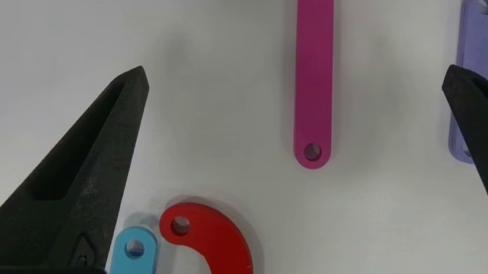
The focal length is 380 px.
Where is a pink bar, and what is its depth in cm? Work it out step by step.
Location: (313, 99)
Endpoints: (296, 39), (333, 39)
Span in pixels = 333 - 296 = 37 px
Physical span ~ 1.8 cm
Distance = focal length * physical span / span in pixels = 380 * 1.8 / 37 = 18.5 cm
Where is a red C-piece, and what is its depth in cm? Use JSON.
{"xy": [211, 234], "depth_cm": 18.8}
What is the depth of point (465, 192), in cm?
19.4
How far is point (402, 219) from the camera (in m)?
0.19
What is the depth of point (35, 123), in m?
0.20
